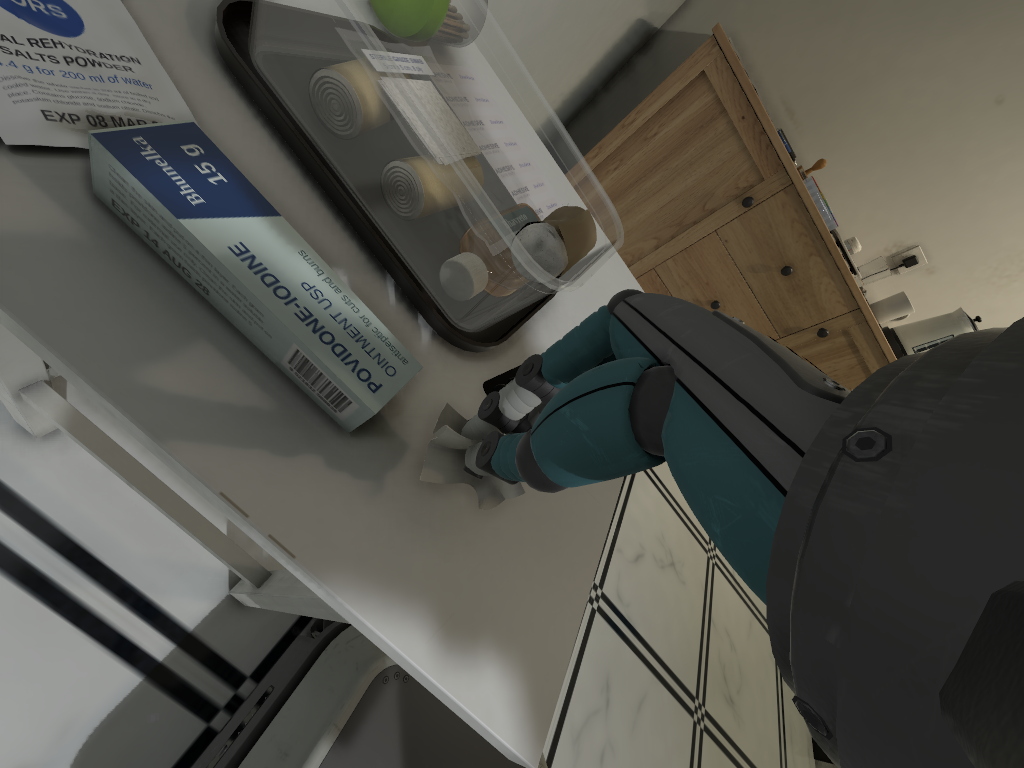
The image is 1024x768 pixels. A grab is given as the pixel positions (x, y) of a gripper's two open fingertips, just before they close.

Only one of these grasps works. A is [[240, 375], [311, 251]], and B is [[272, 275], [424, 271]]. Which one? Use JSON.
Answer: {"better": "A", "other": "finger_hits_object"}

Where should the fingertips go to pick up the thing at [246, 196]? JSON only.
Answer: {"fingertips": [[168, 343], [343, 268]]}

